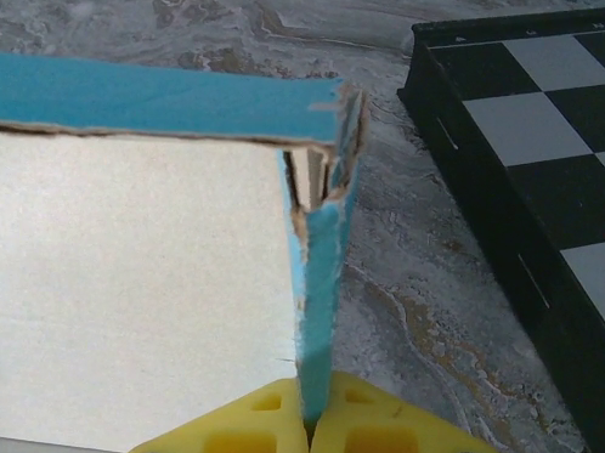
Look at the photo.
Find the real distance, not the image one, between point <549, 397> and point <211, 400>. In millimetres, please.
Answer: 124 mm.
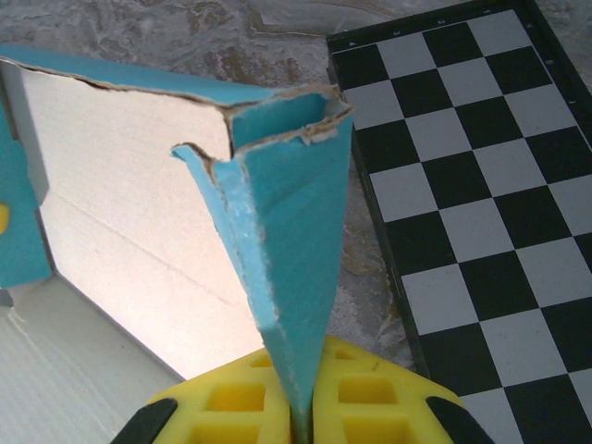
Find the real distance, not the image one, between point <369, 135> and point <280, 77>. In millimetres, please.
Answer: 130 mm.
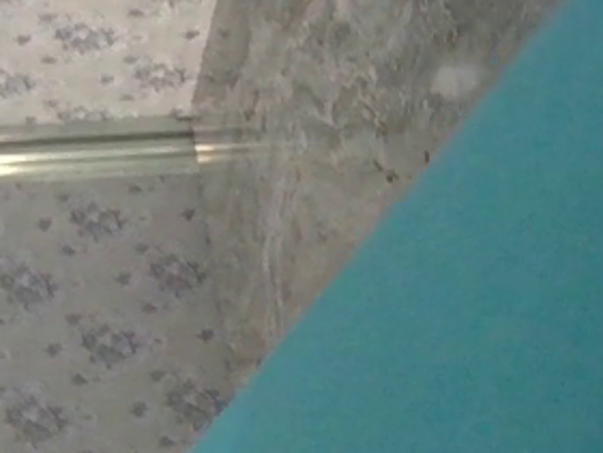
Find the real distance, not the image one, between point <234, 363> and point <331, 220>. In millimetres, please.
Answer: 278 mm.
